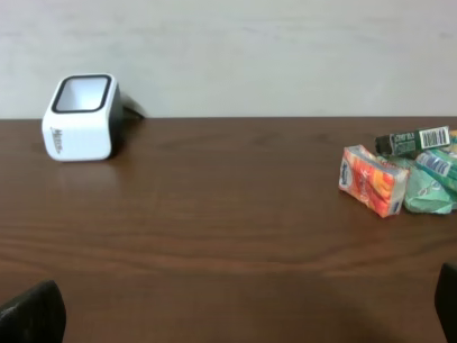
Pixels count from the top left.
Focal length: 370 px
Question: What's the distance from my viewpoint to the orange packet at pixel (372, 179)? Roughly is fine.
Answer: 0.37 m

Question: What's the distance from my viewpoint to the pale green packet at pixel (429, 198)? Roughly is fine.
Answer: 0.37 m

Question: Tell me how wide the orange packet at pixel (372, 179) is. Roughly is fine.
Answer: 0.07 m

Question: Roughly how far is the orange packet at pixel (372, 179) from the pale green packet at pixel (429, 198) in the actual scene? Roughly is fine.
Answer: 0.06 m

